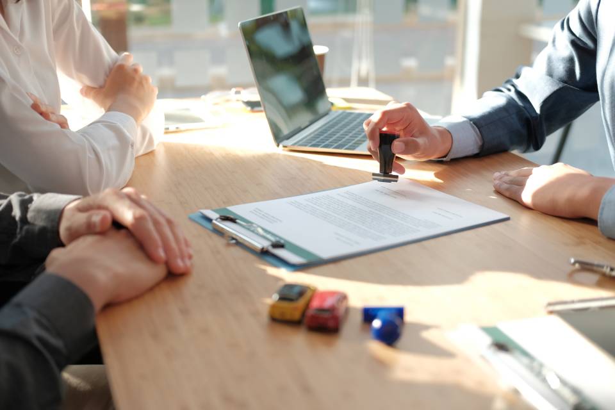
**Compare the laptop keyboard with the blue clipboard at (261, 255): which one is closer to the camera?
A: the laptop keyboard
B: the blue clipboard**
B

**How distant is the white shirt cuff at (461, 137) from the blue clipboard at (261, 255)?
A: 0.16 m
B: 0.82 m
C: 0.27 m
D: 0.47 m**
D

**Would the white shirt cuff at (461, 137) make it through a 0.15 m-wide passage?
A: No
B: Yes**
B

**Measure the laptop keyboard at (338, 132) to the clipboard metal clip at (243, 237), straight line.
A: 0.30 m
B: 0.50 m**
B

